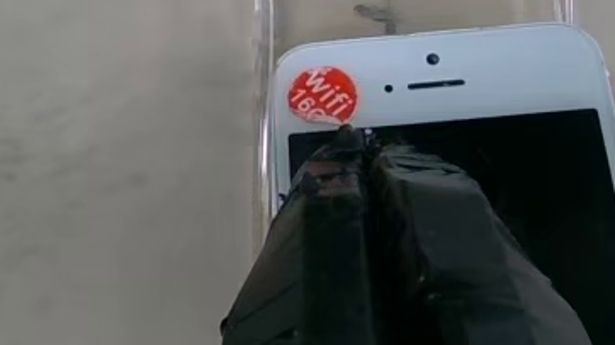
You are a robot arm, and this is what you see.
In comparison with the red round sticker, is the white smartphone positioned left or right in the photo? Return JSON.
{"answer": "right"}
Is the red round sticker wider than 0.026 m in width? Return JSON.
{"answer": false}
